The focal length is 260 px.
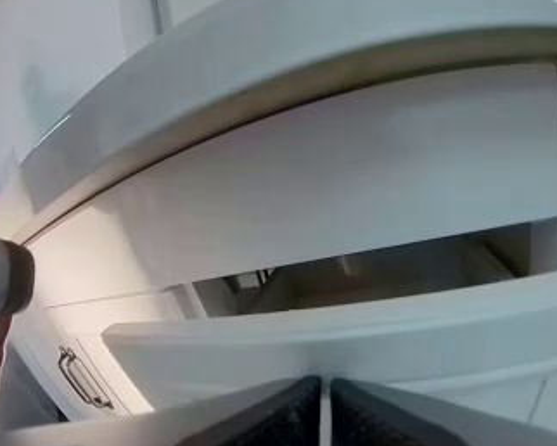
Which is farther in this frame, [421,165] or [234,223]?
[234,223]

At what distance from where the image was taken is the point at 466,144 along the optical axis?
0.11m

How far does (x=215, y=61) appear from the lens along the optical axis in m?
0.10

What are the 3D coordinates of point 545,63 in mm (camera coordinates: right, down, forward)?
(126, -88, 79)

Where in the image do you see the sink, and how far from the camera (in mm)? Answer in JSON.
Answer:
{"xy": [362, 12], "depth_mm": 81}

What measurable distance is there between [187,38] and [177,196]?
0.10 m

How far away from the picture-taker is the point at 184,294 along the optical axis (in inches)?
8.69

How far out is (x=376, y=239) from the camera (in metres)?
0.14

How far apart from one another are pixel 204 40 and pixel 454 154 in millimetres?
127

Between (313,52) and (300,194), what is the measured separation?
0.07 m

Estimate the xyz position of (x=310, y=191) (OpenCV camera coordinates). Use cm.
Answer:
(1.7, -1.8, 14.4)

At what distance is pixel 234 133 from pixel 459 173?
0.12m

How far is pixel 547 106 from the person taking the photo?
3.37 inches

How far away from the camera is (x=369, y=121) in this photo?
122 millimetres

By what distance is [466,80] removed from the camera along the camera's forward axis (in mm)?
99

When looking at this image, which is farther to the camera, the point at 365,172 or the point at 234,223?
the point at 234,223

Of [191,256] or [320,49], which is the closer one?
[320,49]

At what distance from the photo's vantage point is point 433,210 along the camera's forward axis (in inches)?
4.94
